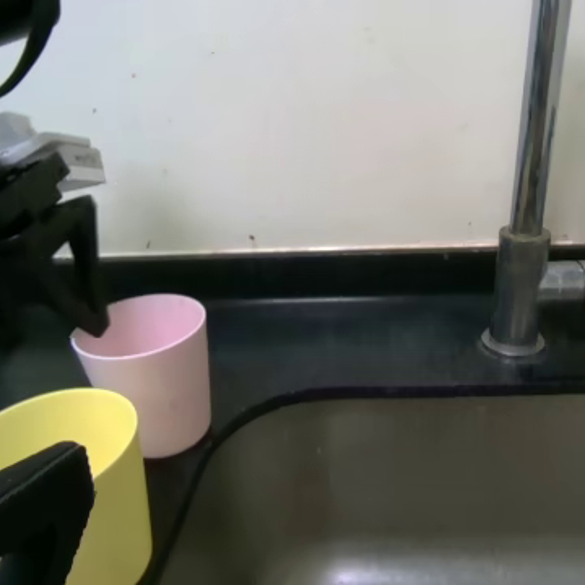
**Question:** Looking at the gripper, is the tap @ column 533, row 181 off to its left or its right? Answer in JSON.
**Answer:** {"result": "right"}

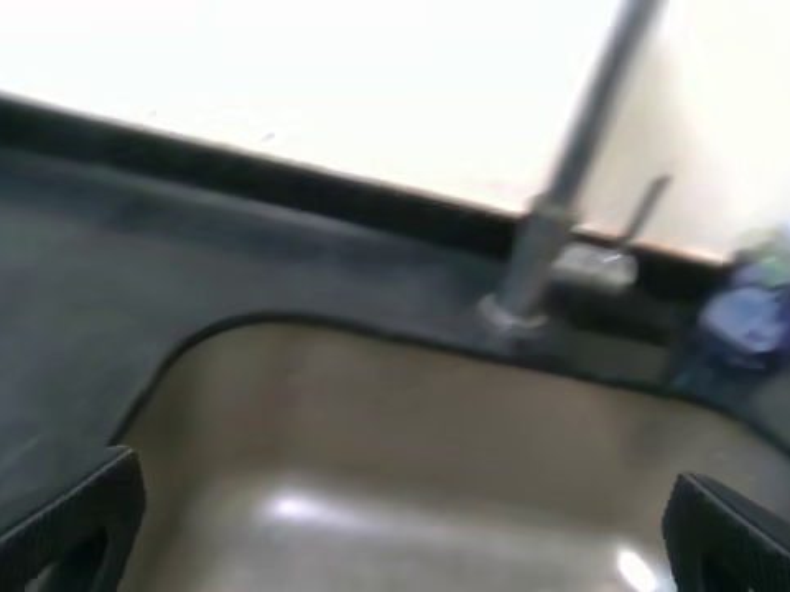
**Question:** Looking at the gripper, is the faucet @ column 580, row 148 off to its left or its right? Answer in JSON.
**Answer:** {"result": "right"}

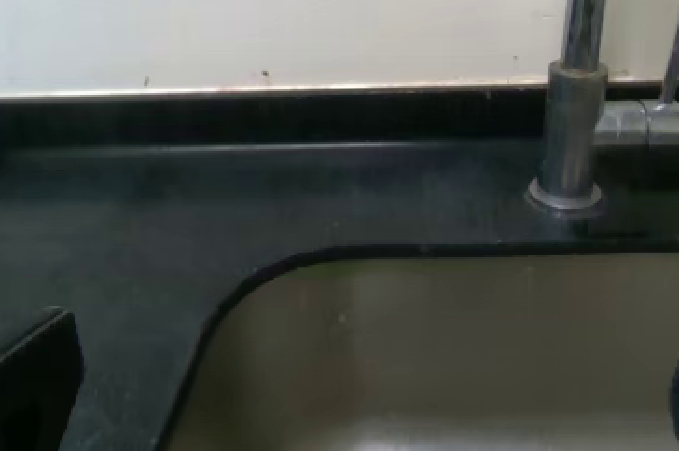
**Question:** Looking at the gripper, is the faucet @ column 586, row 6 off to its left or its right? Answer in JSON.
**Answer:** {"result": "right"}

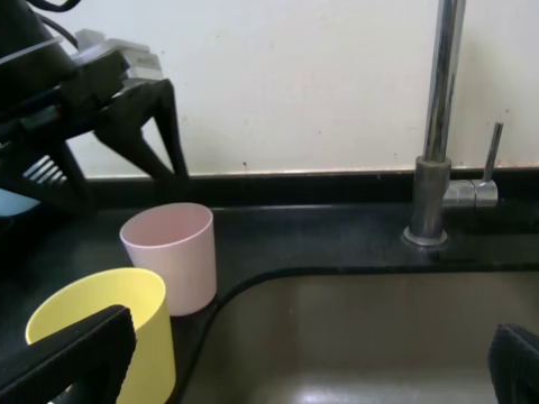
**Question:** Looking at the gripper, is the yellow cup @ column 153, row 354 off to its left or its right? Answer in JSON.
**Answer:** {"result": "left"}

